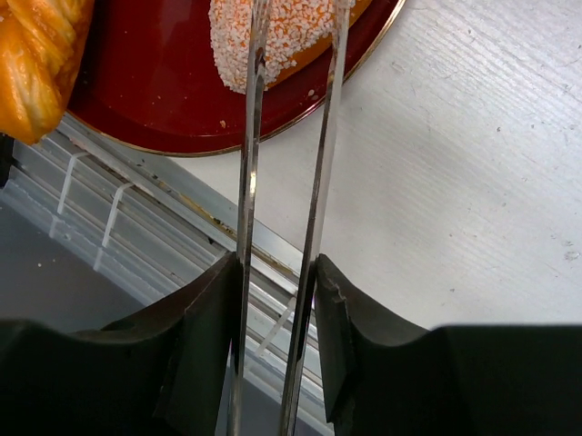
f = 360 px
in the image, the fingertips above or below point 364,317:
Above
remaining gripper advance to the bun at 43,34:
13.0 cm
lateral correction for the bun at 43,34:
Left by 13.8 cm
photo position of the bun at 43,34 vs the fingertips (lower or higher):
Higher
